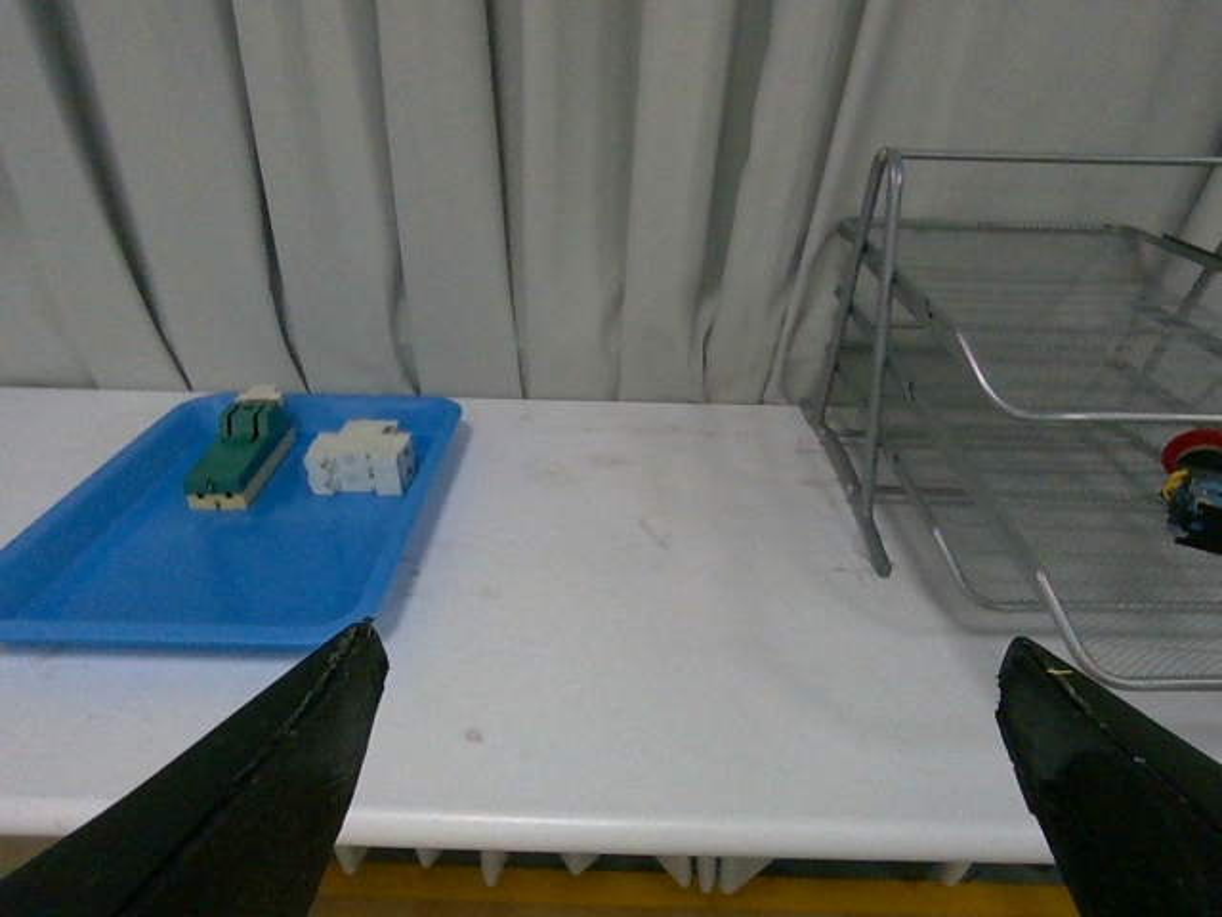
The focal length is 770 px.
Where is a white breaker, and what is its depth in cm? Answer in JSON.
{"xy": [361, 459], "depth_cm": 60.1}
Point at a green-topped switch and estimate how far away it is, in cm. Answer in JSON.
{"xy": [237, 451], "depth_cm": 61.6}
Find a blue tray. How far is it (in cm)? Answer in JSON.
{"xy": [115, 572], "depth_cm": 53.2}
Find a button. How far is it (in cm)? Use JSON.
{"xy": [1194, 478], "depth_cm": 41.1}
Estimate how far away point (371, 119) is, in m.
0.613
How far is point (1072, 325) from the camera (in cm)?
69.1
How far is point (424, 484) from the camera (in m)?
0.594
